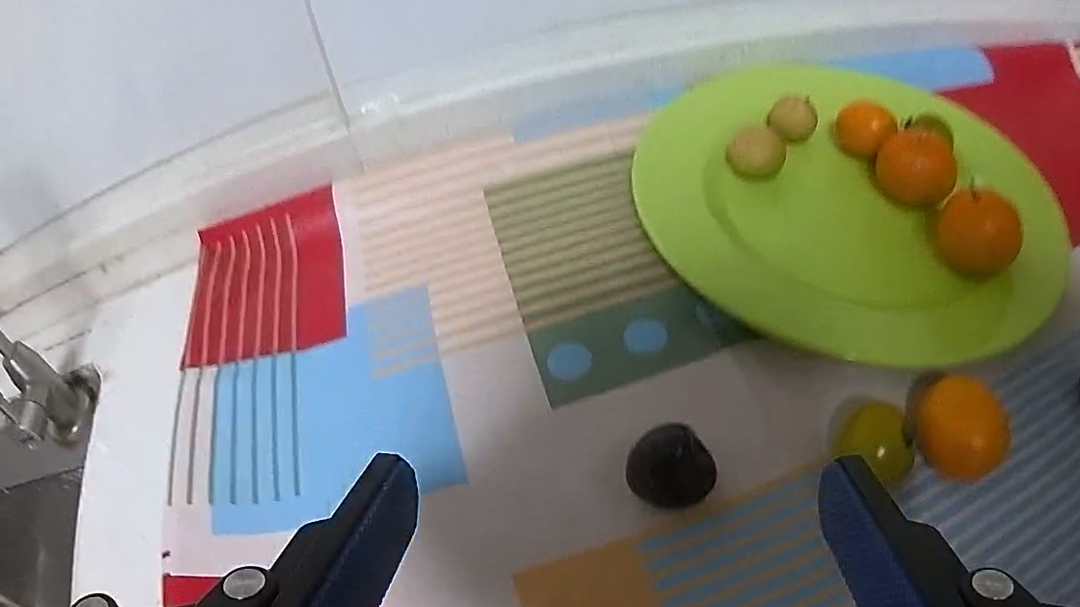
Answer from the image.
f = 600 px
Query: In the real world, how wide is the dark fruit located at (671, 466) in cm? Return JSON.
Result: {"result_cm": 2.6}
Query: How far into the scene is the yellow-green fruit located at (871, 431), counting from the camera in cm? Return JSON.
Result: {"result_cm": 17.6}
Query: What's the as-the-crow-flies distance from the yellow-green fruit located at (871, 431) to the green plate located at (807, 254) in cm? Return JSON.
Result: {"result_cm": 9.9}
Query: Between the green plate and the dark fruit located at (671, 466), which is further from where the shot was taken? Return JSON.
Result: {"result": "green plate"}
